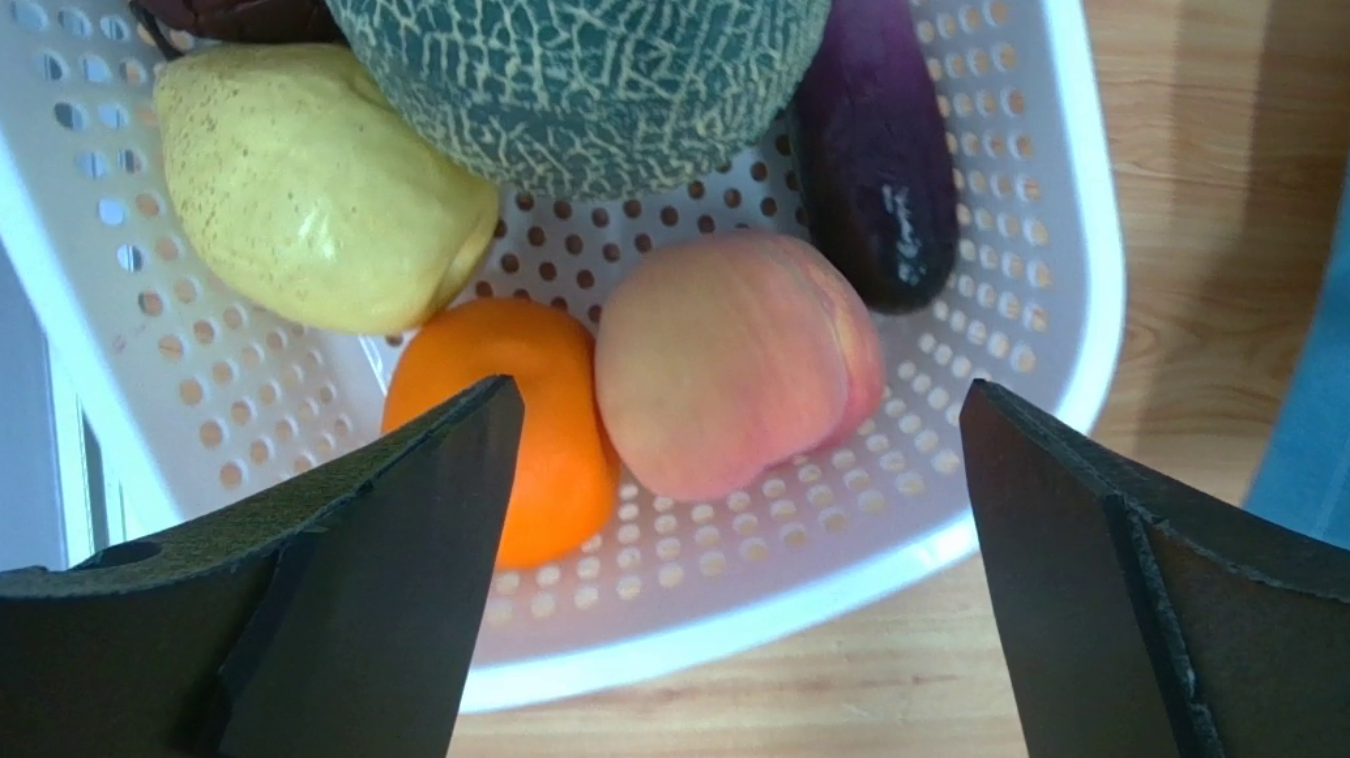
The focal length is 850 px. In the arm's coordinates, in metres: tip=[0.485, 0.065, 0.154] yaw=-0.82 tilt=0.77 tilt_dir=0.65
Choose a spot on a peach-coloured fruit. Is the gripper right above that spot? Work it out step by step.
Peach-coloured fruit: pixel (737, 345)
Spot straight below the gripper: (721, 350)
Offset right in the picture: about 0.003 m
Offset up in the picture: about 0.002 m
Picture right, in the arm's axes = (cos(yaw), sin(yaw)) = (cos(-0.82), sin(-0.82)) = (0.682, -0.731)
Picture up, in the arm's axes = (-sin(yaw), cos(yaw)) = (0.731, 0.682)
Move = offset right * picture right + offset up * picture up = 0.003 * (0.682, -0.731) + 0.002 * (0.731, 0.682) = (0.004, -0.001) m
Goal = tip + move = (0.485, 0.065) + (0.004, -0.001) = (0.489, 0.064) m
Length of the move = sqrt(0.004^2 + (-0.001)^2) = 0.004 m
Lined up (within 0.02 m)? 0.004 < 0.02, so yes
